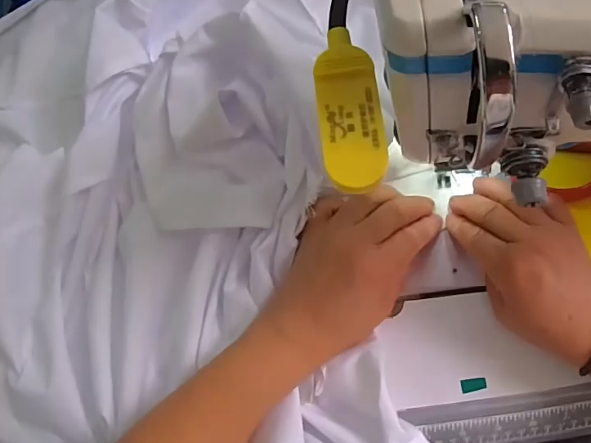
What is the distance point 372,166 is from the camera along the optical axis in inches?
7.87

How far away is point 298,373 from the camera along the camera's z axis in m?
0.32

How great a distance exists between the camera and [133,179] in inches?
15.76

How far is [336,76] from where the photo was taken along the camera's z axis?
0.21 metres

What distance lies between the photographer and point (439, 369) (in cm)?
32.6

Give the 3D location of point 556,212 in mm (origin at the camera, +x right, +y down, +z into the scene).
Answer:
(169, -10, 299)

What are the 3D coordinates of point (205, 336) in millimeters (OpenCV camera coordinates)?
(-69, 82, 363)

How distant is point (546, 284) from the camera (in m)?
0.27

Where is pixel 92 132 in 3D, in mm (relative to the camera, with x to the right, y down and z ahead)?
(-171, -77, 393)

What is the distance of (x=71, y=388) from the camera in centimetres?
38.1

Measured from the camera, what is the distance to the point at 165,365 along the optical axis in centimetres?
37.7

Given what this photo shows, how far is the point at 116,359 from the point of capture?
0.37 m
